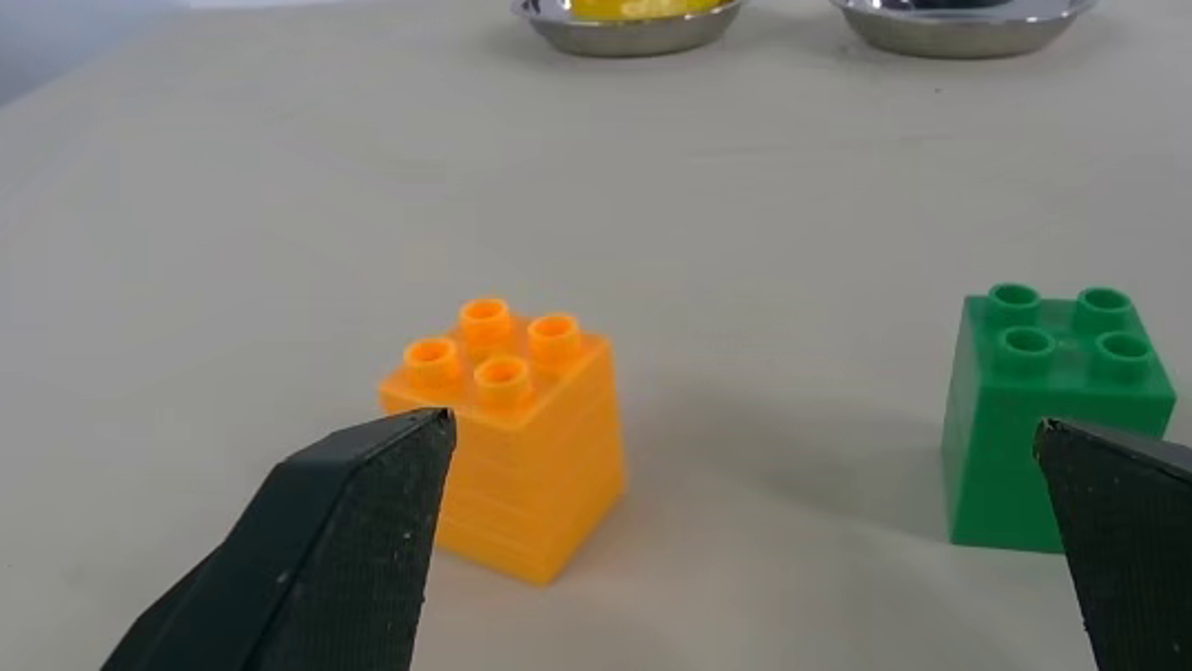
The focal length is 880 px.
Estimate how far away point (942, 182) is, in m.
0.320
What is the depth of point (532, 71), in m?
0.478
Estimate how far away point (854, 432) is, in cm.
20.2
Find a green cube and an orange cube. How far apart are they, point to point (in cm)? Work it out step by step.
Green cube: at (1033, 355), depth ≈ 15.4 cm
Orange cube: at (537, 477), depth ≈ 16.0 cm
Gap in the image plane ≈ 9.0 cm
Depth gap = 16.0 - 15.4 = 0.6 cm
Distance = √(gap in the image plane² + depth gap²) = √(9.0² + 0.6²) = 9.0 cm
